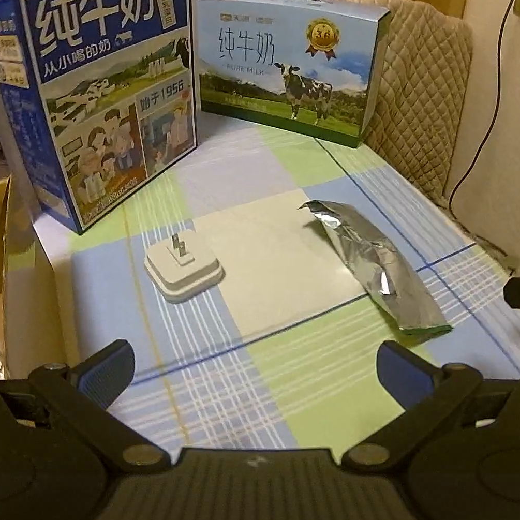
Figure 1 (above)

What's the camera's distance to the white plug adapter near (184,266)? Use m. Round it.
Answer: Close to 0.36 m.
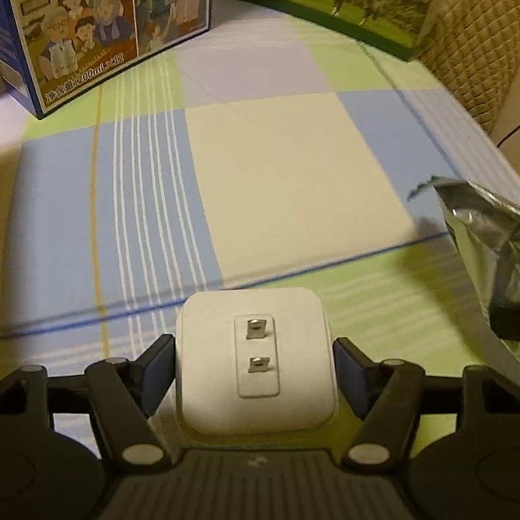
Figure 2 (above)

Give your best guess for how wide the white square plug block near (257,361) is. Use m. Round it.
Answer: Probably around 0.05 m.
